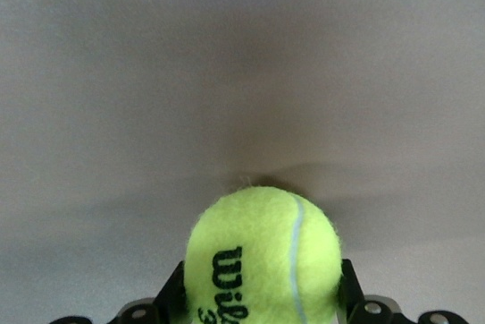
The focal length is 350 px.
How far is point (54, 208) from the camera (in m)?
0.166
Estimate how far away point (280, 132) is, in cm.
14.8
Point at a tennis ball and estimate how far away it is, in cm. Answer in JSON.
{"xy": [263, 260], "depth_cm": 11.2}
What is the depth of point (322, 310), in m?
0.118
